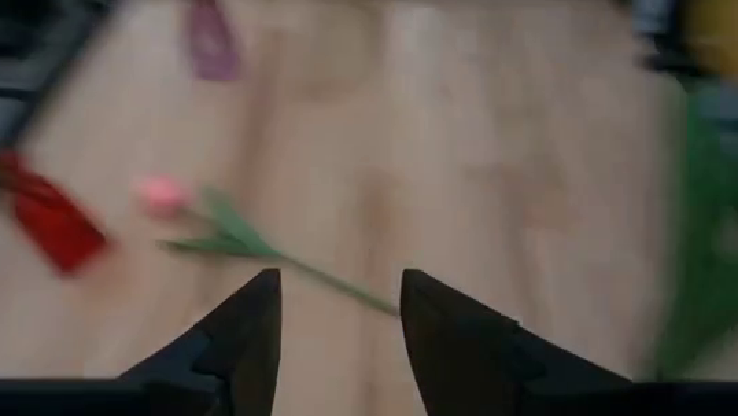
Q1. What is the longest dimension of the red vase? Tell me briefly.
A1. End to end, the red vase spans about 4.4 inches.

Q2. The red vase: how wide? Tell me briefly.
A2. The physical width of the red vase comes out to 1.7 inches.

